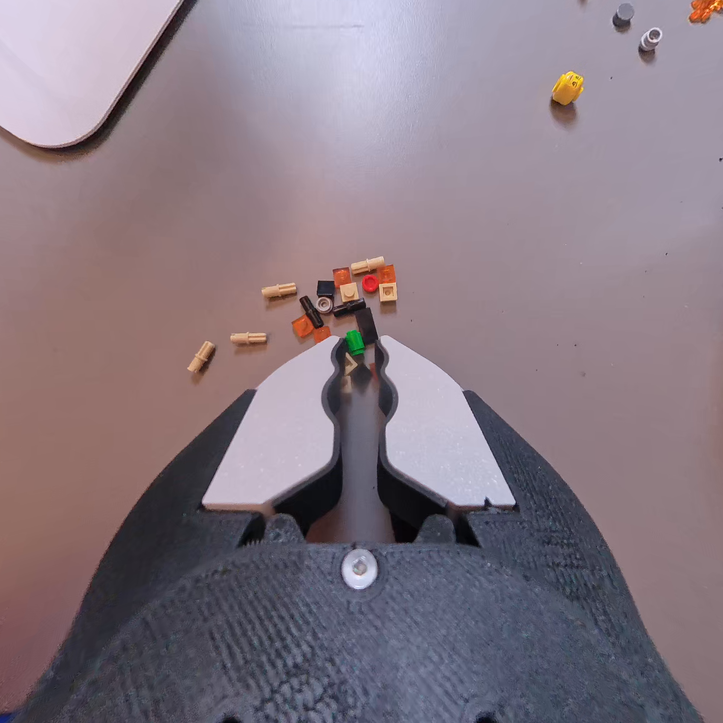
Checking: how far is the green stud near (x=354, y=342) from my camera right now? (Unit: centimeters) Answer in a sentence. The image puts the green stud near (x=354, y=342) at a depth of 14.1 cm.
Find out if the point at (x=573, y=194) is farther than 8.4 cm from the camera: Yes.
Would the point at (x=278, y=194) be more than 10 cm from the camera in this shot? Yes.
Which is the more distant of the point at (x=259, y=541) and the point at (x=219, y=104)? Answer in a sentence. Of the two, the point at (x=259, y=541) and the point at (x=219, y=104), the farther is the point at (x=219, y=104).
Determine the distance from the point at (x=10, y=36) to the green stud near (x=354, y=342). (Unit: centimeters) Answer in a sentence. A string stretched from the point at (x=10, y=36) to the green stud near (x=354, y=342) would measure 21.5 cm.
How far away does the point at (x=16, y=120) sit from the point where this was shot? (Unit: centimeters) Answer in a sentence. The distance from the camera to the point at (x=16, y=120) comes out to 14.2 cm.
